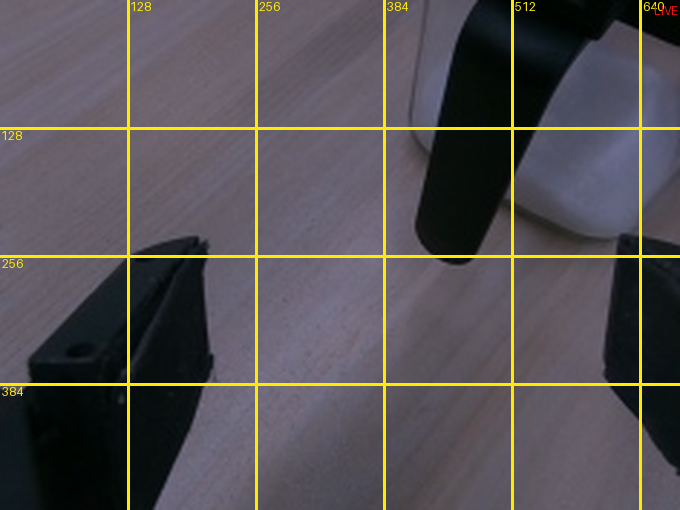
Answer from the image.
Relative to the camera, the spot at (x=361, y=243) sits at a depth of 0.167m.
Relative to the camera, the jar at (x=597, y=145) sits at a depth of 0.136m.
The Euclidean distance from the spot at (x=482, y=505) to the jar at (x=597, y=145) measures 0.082m.
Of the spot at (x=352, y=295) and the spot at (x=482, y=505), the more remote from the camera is the spot at (x=352, y=295).
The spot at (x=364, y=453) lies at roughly 0.139m from the camera.
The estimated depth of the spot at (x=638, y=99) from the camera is 0.122m.
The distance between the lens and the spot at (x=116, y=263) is 0.163m.
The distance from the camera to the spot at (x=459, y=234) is 0.131m.
